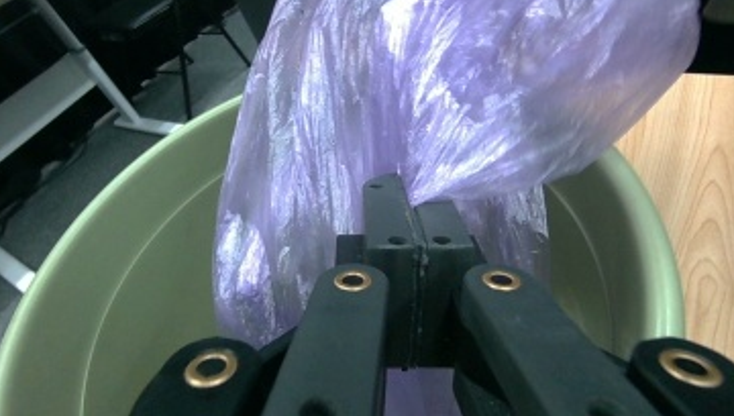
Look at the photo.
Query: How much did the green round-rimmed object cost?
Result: I can't tell its price from the photo.
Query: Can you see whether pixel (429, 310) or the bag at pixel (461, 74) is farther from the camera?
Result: The bag at pixel (461, 74)
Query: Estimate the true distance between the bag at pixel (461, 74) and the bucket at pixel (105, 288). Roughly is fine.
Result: 0.17 metres
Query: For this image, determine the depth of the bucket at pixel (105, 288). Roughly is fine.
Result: 0.19 metres
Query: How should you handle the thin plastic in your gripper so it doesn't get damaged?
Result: Move it slowly and avoid tearing it.
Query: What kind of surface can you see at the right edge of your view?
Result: There is a light brown surface with a wood grain at the right edge.
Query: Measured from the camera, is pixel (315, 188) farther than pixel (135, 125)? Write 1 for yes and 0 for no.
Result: 0
